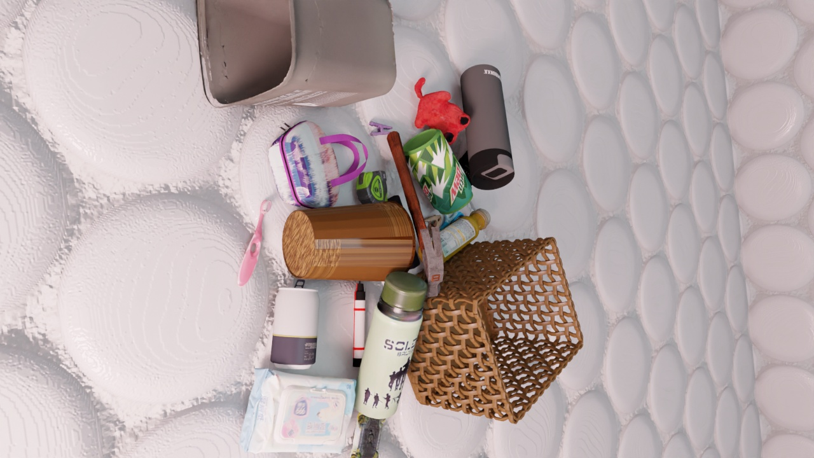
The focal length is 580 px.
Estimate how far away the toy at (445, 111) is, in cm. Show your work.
Opposite edges: (414, 89), (470, 121)
Real span across the line of sight ≈ 12.3 cm
Span in the image = √((470 − 414)² + (121 − 89)²) = 64 px
Distance = focal length × real span / span in the image = 580 × 12.3 / 64 = 111.5 cm
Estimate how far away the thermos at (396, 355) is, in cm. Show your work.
Opposite edges: (411, 273), (369, 418)
Real span across the line of sight ≈ 23.6 cm
Span in the image = √((411 − 369)² + (418 − 273)²) = 151 px
Distance = focal length × real span / span in the image = 580 × 23.6 / 151 = 90.6 cm
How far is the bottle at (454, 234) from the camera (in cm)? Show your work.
Opposite edges: (439, 238), (490, 215)
Real span across the line of sight ≈ 10.5 cm
Span in the image = √((490 − 439)² + (238 − 215)²) = 56 px
Distance = focal length × real span / span in the image = 580 × 10.5 / 56 = 108.8 cm
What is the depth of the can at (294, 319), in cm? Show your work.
Opposite edges: (299, 279), (292, 369)
Real span across the line of sight ≈ 13.2 cm
Span in the image = √((299 − 292)² + (369 − 279)²) = 90 px
Distance = focal length × real span / span in the image = 580 × 13.2 / 90 = 85.1 cm
